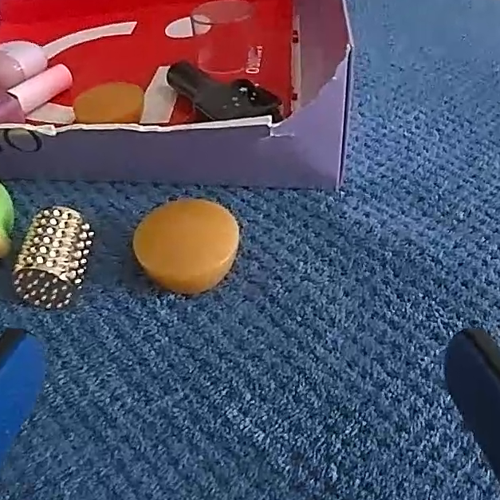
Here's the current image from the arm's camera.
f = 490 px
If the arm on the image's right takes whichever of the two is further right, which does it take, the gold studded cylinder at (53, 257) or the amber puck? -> The amber puck
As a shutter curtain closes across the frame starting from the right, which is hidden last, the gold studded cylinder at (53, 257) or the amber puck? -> The gold studded cylinder
